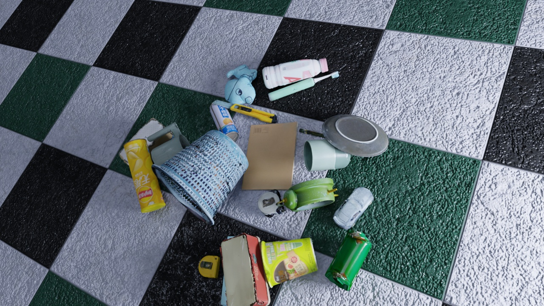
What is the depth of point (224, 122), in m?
1.181
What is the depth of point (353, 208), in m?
0.967
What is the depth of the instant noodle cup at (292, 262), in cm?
94.7
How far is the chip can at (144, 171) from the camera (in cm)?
116.2
